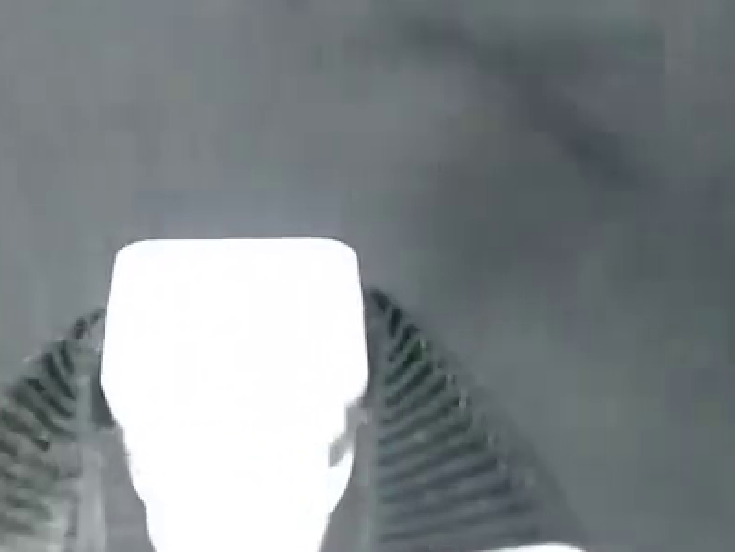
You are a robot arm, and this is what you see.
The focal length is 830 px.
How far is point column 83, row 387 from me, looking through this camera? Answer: Approximately 0.103 metres
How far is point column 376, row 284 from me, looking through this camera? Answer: Approximately 0.200 metres
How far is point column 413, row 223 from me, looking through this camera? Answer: Approximately 0.199 metres
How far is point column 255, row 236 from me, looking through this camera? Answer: Approximately 0.198 metres
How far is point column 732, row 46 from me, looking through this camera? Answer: Approximately 0.194 metres
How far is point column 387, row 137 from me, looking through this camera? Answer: Approximately 0.195 metres
